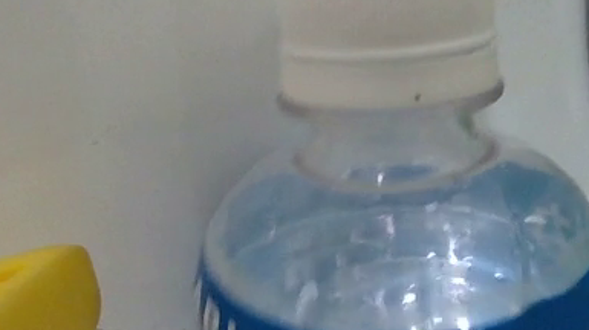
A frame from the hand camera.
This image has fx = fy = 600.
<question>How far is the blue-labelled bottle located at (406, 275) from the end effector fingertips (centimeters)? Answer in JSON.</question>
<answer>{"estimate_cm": 2.3}</answer>
